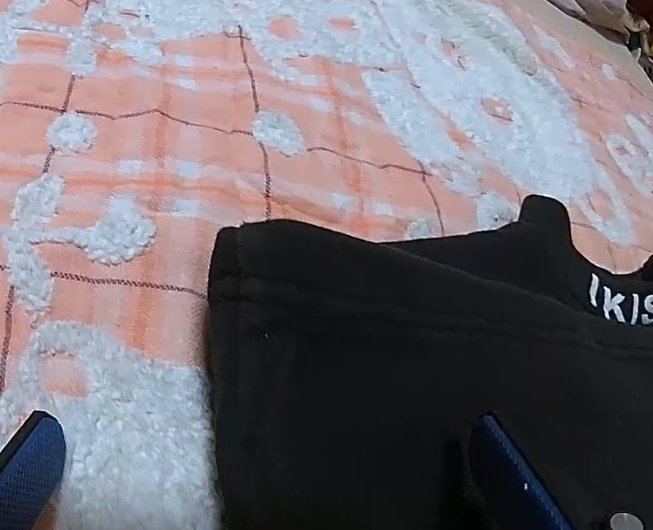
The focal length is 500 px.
Tell me the distance between the spot at pixel 9,290 and the spot at pixel 413,327. (Unit: millimetres) A rough figure will do. Answer: 114
Depth to the spot at pixel 632,262, please. (Unit: millimetres) A rough figure will do. Answer: 299
How far away from the viewer does the spot at pixel 537,78 sit, in millimetres? A rough figure will do. Answer: 364
Please tell me whether the spot at pixel 9,290 or the spot at pixel 36,78 is farther from the camera. Answer: spot at pixel 36,78
Report the depth value at the spot at pixel 311,449. (Unit: millimetres) A rough figure will do. Answer: 113
